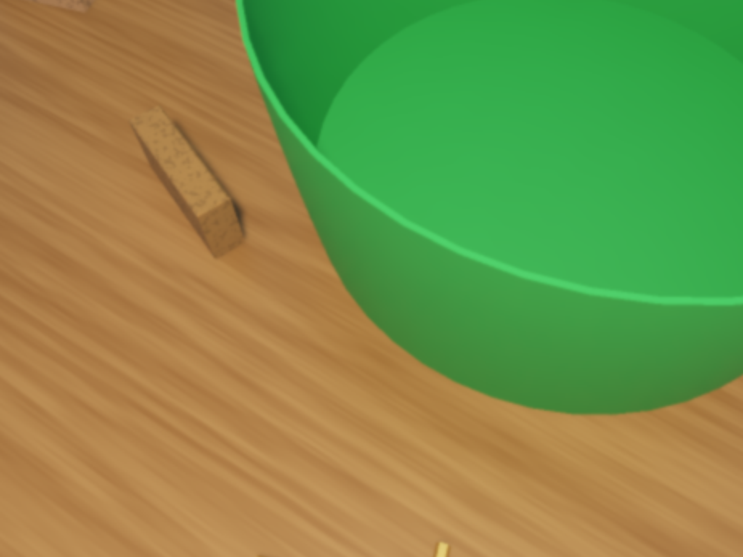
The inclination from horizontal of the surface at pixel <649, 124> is 0 degrees.
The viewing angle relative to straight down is 29 degrees.
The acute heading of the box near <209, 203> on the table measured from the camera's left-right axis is 55 degrees.
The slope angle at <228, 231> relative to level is 90 degrees.
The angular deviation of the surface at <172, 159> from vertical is 89 degrees.
